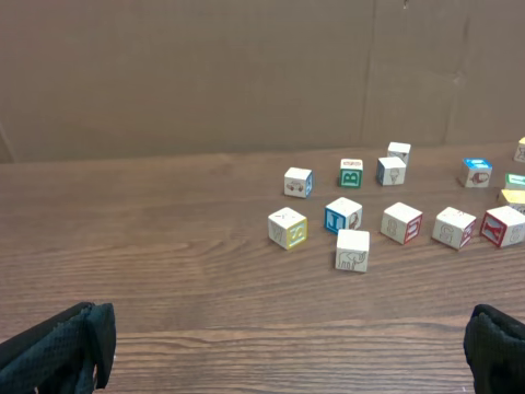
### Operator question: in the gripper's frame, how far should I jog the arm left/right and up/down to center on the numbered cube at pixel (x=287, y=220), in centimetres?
1.1 cm right, then 11.7 cm down

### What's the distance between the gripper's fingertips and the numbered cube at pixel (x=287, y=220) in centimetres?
28.6 cm

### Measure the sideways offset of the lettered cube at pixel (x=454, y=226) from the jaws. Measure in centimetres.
18.3 cm right

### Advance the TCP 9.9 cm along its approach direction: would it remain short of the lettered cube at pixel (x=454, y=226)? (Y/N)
Y

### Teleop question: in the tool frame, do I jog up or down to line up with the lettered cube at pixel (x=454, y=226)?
down

